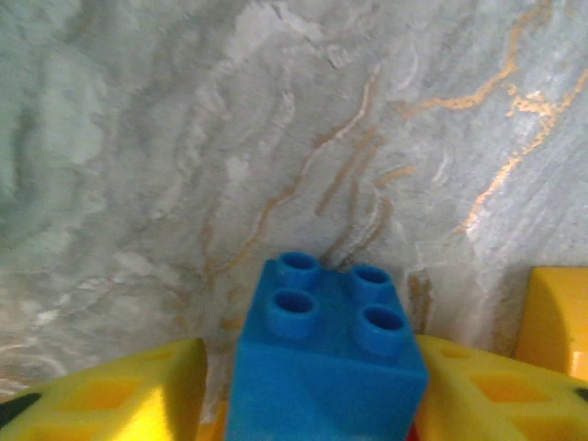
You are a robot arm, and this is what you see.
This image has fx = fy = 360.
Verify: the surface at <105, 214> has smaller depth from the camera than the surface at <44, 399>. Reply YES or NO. NO
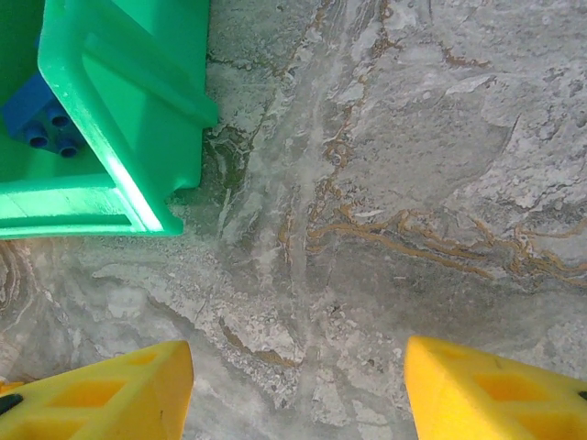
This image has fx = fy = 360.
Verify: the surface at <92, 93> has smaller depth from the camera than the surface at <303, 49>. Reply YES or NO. YES
